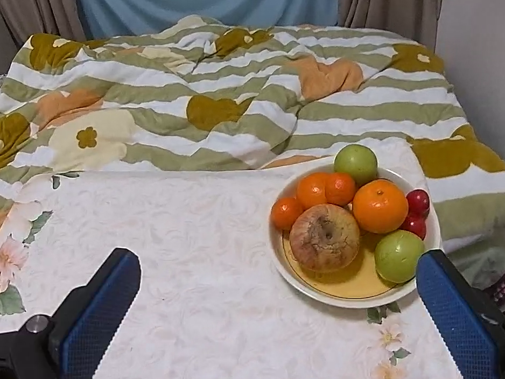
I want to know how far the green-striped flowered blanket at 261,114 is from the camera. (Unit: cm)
77.7 centimeters

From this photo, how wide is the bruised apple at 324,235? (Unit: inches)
2.8 inches

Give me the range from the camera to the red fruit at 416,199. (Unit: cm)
35.2 centimeters

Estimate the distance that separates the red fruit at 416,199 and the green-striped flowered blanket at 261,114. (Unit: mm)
492 millimeters

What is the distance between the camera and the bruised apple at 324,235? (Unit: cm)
31.3 centimeters

